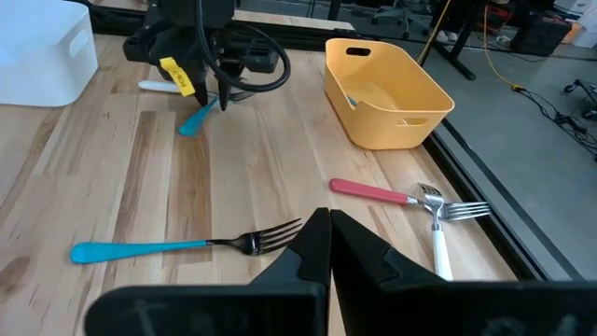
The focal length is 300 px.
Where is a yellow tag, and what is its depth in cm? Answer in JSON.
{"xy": [180, 76], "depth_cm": 31.5}
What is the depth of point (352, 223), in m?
0.091
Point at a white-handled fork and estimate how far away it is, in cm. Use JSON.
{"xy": [158, 84], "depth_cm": 44.0}
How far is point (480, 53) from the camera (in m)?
3.459
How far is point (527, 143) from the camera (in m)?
2.282
